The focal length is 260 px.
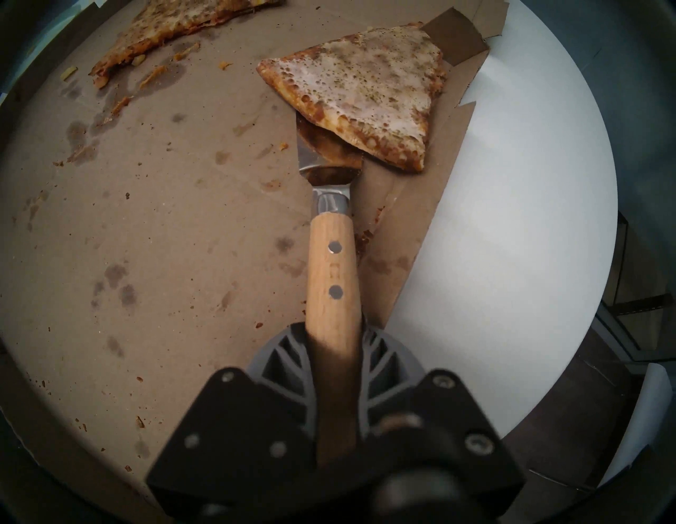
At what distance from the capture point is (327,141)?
0.516 ft

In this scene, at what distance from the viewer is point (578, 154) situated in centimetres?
20.1

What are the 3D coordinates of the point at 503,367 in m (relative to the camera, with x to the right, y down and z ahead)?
(0.109, 0.072, 0.150)

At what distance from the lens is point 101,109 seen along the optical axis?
6.71 inches

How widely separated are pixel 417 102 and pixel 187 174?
0.166 metres

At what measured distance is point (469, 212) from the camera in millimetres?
173

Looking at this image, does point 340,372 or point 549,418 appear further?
point 549,418

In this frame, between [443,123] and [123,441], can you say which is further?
[443,123]

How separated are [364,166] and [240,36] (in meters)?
0.172

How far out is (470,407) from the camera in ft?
0.206

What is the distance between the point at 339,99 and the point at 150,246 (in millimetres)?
151

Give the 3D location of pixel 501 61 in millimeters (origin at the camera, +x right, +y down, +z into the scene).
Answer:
(174, -203, 222)

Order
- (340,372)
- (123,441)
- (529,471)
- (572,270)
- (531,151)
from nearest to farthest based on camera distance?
(340,372), (123,441), (572,270), (531,151), (529,471)

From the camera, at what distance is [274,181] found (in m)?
0.165

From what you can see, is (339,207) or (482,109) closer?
(339,207)

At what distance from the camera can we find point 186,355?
0.446 ft

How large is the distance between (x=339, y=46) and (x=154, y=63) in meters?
0.163

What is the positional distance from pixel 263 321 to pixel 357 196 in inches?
3.82

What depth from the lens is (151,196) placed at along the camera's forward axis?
0.512ft

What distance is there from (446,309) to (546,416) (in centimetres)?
122.7

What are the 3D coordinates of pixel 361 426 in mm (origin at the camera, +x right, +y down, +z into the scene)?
(7, 42, 60)

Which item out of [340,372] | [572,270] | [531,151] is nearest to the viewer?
[340,372]

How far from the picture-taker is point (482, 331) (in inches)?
6.08
